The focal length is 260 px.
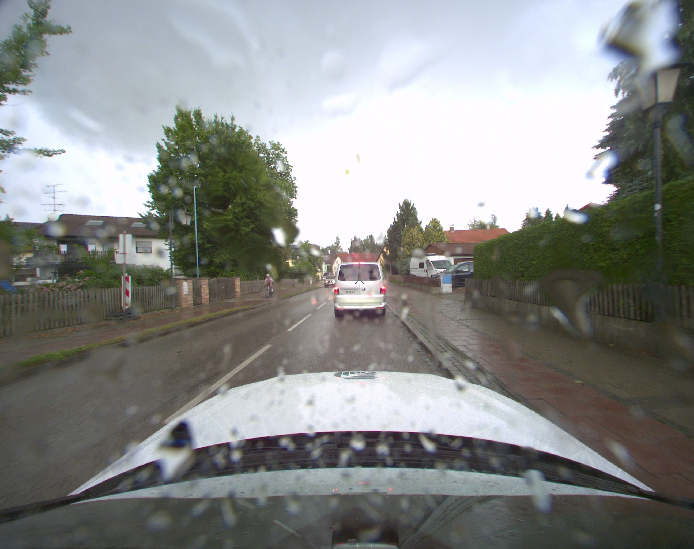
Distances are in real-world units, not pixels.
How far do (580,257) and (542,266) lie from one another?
1.13 metres

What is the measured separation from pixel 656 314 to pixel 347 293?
684 centimetres

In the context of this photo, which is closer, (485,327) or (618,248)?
(618,248)

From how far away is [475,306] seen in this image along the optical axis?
10.0 metres

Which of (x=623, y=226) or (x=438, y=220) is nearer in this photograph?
(x=623, y=226)

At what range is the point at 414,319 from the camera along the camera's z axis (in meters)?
7.78

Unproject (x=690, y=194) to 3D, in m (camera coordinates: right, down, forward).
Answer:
(4.54, -1.04, 3.48)

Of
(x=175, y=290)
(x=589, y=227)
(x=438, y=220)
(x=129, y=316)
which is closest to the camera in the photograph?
(x=589, y=227)

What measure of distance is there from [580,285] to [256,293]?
2038cm

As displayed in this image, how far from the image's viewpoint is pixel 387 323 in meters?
8.45

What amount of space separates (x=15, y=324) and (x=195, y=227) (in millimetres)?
8816

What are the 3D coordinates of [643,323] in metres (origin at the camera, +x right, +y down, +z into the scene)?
(4.64, 0.79, 4.14)

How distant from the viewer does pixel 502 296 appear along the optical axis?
27.3 ft

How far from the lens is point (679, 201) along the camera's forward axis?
3.60m

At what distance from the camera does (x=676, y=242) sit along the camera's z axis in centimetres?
365

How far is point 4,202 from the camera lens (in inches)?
258

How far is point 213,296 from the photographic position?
15091 mm

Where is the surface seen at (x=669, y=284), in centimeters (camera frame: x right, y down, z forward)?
(465, 16, 379)

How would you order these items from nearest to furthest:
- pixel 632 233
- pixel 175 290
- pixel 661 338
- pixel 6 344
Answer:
pixel 661 338, pixel 632 233, pixel 6 344, pixel 175 290

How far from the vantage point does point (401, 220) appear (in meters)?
35.1

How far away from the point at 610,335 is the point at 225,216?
56.9ft

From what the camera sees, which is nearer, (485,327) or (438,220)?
(485,327)

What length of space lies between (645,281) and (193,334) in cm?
948
